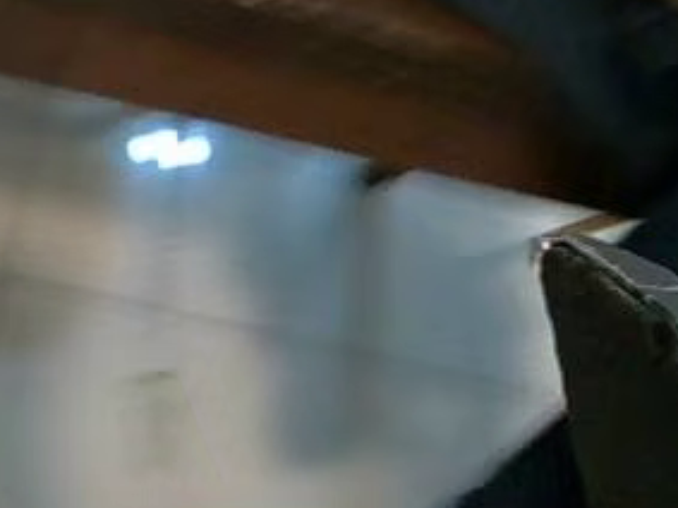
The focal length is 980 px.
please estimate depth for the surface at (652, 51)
319 millimeters
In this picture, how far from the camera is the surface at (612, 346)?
99 millimeters
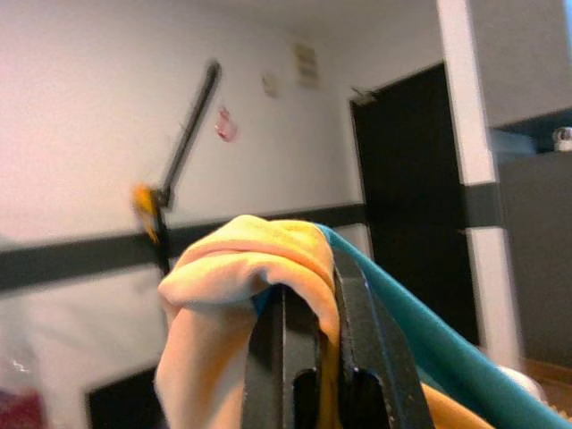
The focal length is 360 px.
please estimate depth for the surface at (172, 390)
104 millimeters
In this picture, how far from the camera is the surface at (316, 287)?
77 millimeters
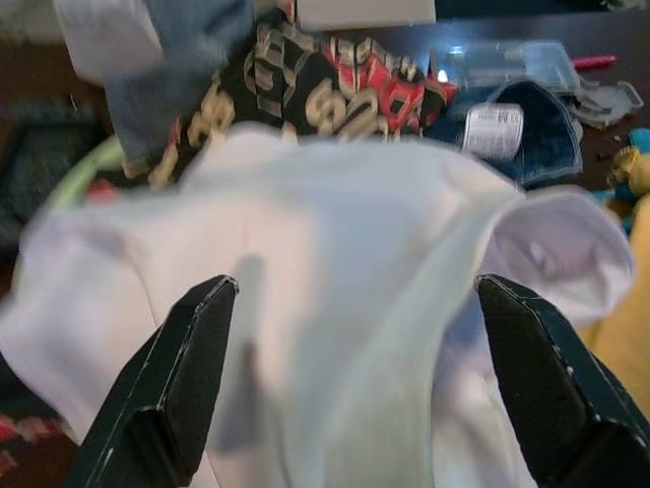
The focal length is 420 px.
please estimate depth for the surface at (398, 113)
315 millimeters
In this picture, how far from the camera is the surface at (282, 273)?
141 millimeters
